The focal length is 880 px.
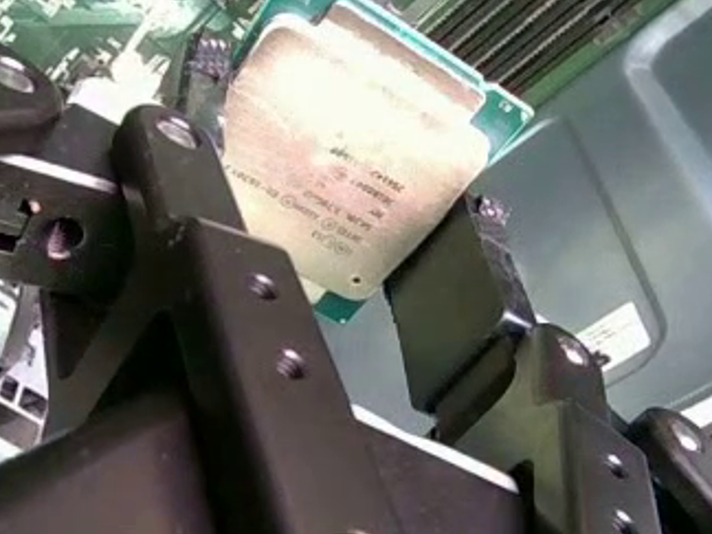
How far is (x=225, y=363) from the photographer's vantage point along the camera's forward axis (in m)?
0.080

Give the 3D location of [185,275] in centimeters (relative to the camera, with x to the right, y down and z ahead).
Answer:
(-1.8, 0.1, 9.1)

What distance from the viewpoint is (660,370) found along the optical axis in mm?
208

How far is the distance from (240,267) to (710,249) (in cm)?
16.2

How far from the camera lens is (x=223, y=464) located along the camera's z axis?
0.075m

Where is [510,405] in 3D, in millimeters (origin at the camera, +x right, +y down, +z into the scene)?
(21, 19, 120)

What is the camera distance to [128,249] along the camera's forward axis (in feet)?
0.379

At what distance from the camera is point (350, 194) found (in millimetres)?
153

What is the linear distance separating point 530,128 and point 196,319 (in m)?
0.236

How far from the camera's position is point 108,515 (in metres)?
0.067

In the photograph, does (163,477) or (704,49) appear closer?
(163,477)

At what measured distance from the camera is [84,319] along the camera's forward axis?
0.393 ft

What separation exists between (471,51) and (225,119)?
168 mm

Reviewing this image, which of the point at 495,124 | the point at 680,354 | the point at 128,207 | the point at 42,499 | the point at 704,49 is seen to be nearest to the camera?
the point at 42,499

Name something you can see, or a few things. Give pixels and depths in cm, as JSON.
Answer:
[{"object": "cpu", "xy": [346, 113], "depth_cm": 14.6}]

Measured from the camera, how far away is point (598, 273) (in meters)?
0.243

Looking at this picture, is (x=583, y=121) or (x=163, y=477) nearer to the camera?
(x=163, y=477)

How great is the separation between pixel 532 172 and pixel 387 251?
0.143m
